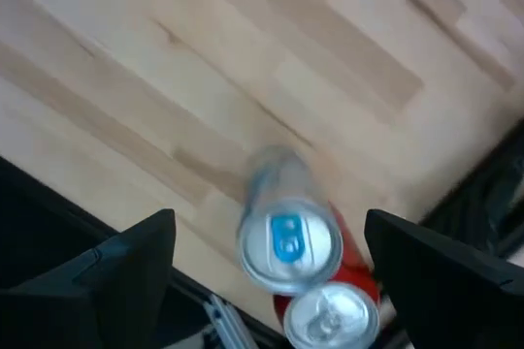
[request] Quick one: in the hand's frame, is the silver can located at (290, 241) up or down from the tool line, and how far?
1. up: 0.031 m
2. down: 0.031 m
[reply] 2. down: 0.031 m
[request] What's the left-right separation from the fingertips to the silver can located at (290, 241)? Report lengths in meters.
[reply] right: 0.010 m
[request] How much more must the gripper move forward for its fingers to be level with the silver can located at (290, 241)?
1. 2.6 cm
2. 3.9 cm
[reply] 2. 3.9 cm
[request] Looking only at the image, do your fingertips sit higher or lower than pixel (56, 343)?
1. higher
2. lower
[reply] 1. higher
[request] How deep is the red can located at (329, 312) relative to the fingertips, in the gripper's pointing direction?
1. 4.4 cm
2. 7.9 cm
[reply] 1. 4.4 cm
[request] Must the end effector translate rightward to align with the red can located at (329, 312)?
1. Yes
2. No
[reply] 1. Yes
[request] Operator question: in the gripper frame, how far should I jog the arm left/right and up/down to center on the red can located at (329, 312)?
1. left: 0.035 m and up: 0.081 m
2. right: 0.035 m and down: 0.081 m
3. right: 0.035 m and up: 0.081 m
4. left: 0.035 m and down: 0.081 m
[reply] 2. right: 0.035 m and down: 0.081 m
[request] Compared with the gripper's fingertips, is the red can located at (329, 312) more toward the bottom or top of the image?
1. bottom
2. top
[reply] 1. bottom
